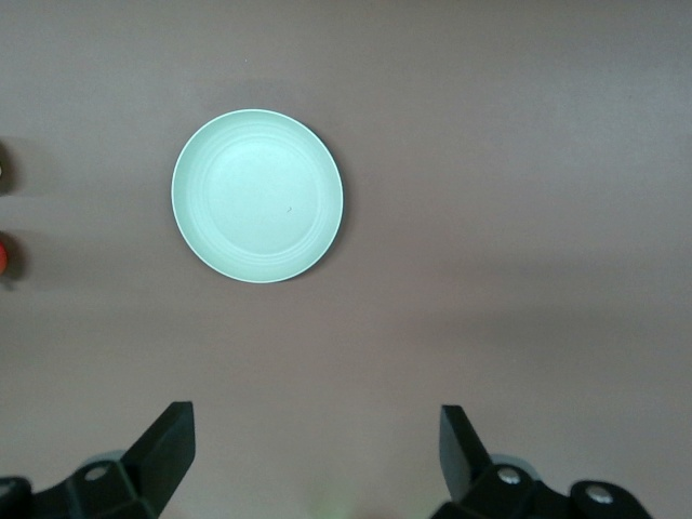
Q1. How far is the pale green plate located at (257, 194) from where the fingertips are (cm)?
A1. 44.2 centimetres

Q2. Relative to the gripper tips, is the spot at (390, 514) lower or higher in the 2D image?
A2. lower

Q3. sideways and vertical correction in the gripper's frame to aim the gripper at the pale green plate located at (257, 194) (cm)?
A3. left 10.8 centimetres, then up 10.3 centimetres

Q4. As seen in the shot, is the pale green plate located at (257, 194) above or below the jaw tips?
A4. above

